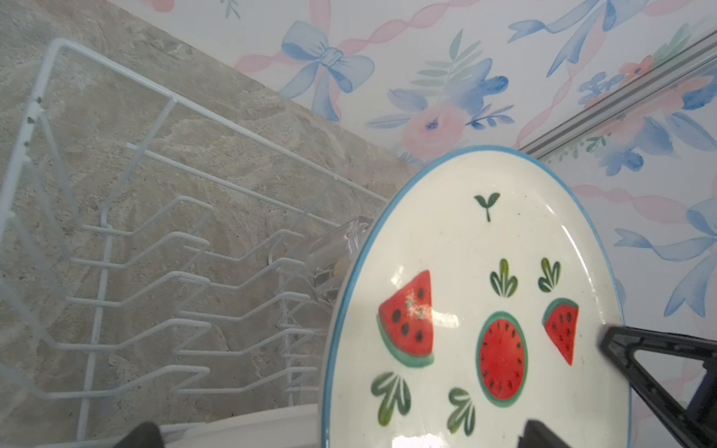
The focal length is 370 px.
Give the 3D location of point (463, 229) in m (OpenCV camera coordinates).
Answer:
(0.045, 0.002, 0.161)

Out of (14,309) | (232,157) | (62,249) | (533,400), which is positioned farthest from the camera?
(232,157)

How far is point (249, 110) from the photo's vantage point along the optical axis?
0.451 metres

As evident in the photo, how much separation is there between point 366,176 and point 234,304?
0.330 meters

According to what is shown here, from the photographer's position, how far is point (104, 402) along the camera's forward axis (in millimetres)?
227

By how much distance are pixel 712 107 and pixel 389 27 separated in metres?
0.577

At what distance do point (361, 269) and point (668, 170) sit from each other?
0.775 meters

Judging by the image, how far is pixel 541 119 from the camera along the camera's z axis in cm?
74.9

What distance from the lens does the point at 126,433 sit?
0.228 metres

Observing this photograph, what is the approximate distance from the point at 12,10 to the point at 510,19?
0.565 meters

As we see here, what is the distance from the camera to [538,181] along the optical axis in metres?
0.193

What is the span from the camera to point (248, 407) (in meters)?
0.293

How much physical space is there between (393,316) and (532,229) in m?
0.103

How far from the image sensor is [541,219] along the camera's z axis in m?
0.199

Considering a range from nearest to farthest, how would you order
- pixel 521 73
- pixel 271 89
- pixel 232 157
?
pixel 232 157 → pixel 271 89 → pixel 521 73

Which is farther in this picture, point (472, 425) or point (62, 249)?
point (62, 249)

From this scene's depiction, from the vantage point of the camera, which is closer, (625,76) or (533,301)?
(533,301)

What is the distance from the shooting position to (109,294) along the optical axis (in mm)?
255

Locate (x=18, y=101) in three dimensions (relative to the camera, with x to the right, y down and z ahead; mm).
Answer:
(-255, -86, 263)

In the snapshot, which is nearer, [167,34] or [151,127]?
[151,127]

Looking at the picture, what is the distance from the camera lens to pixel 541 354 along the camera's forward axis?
19.2 cm

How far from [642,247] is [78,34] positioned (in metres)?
0.858

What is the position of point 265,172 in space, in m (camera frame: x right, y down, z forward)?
(-0.111, -0.056, 0.426)
